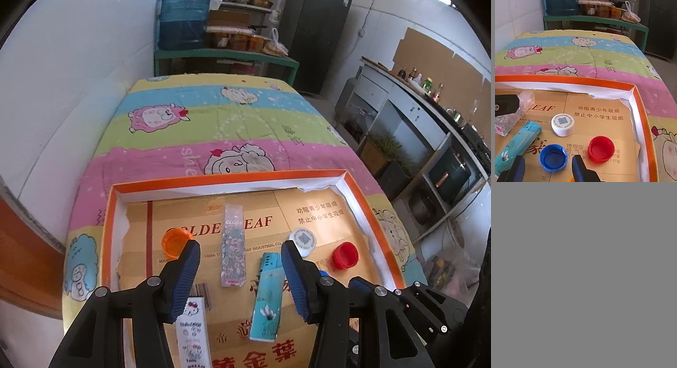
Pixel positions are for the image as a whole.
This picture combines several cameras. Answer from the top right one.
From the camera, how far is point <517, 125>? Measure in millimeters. Looks like 170 mm.
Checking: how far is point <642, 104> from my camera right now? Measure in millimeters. Roughly 192 mm from the viewpoint.
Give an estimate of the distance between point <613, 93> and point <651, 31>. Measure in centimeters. Somewhere around 203.9 cm.
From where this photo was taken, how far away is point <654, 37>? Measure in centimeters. I'd estimate 183.8 cm.
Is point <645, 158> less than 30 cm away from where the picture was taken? Yes.
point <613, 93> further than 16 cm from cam Yes.
